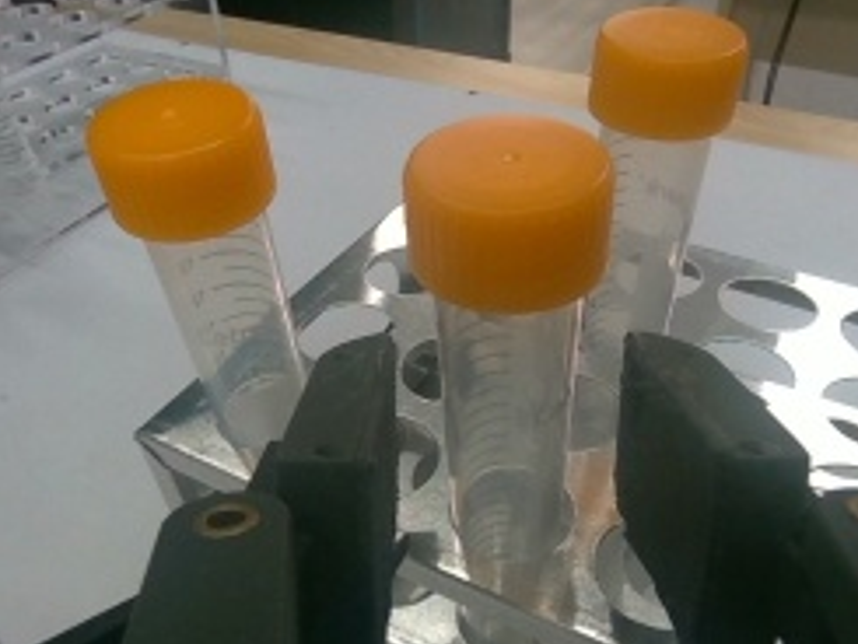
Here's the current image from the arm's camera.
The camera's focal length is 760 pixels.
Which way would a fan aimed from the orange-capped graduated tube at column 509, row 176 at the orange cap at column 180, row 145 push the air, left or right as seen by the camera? left
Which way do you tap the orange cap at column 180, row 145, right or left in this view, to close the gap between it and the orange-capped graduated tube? right
